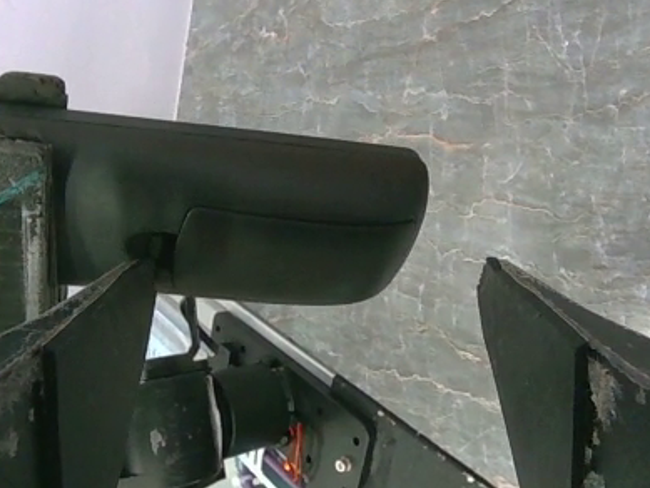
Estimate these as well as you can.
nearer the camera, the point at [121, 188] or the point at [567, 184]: the point at [121, 188]
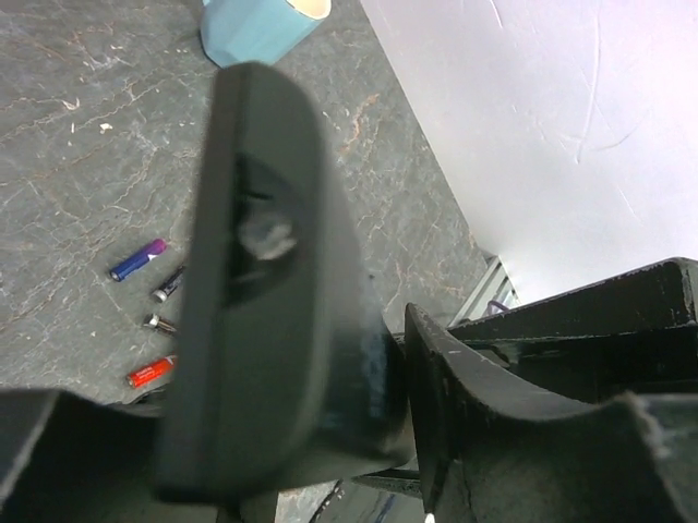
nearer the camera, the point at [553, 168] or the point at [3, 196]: the point at [3, 196]
